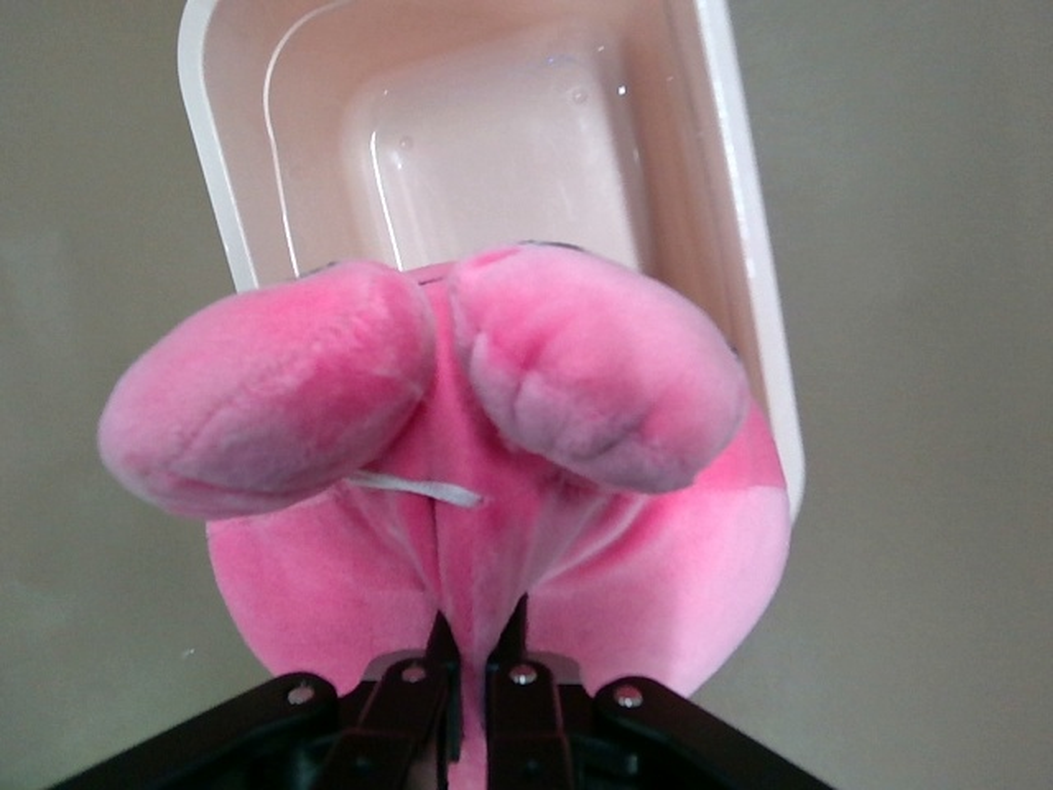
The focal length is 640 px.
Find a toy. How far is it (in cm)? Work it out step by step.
Pixel: (477, 432)
Edge pixels: (225, 599), (741, 369)
Size in the image = sqrt((741 - 225)**2 + (599 - 369)**2) = 565 px
Real size ~ 13.7 cm
Distance = focal length * real size / size in the image = 640 * 13.7 / 565 = 15.5 cm
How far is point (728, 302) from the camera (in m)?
0.300
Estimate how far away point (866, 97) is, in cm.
38.8
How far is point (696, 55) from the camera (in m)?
0.272
